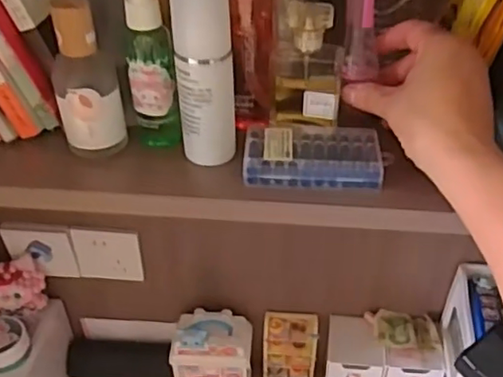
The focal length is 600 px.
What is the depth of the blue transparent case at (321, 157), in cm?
44.4
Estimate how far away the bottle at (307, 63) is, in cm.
46.4
